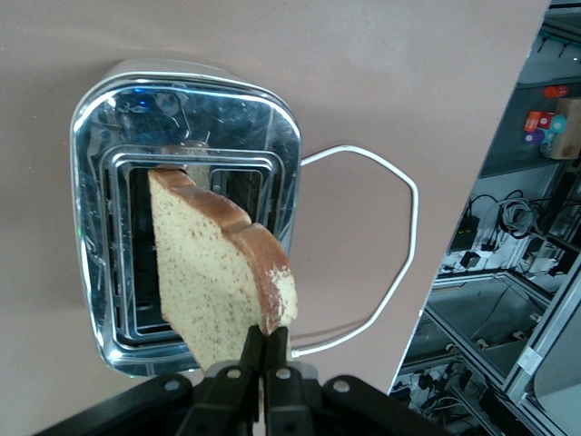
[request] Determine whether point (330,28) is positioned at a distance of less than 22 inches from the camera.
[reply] Yes.
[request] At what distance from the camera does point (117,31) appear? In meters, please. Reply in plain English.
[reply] The distance from the camera to point (117,31) is 0.329 meters.
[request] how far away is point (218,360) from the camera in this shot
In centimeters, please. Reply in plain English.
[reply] The camera is separated from point (218,360) by 19.4 centimeters.
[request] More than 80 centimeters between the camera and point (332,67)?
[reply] No.
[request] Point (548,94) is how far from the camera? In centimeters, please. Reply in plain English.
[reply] Along the camera's viewing axis, point (548,94) is 147.4 centimeters out.
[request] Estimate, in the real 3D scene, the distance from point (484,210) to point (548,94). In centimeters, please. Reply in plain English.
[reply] Point (484,210) and point (548,94) are 55.0 centimeters apart.
